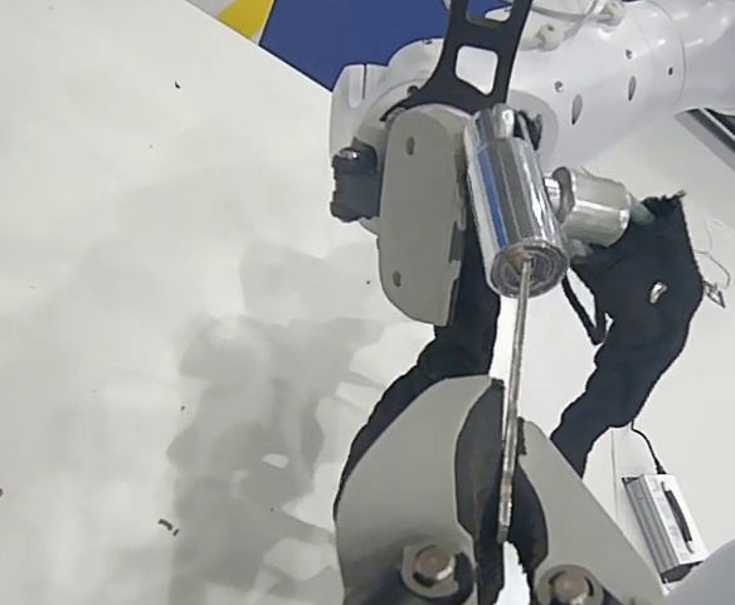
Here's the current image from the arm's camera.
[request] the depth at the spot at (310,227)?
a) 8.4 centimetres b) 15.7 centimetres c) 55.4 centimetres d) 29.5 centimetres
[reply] c)
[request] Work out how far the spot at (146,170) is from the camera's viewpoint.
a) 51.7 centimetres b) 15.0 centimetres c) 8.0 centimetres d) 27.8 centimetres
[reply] a)
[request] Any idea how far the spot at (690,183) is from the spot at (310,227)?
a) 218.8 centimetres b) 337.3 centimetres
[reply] b)
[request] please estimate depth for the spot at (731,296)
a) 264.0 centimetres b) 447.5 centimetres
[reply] a)
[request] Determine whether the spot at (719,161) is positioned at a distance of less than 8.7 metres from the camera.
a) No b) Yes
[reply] b)
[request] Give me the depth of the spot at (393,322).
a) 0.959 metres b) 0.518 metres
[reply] b)
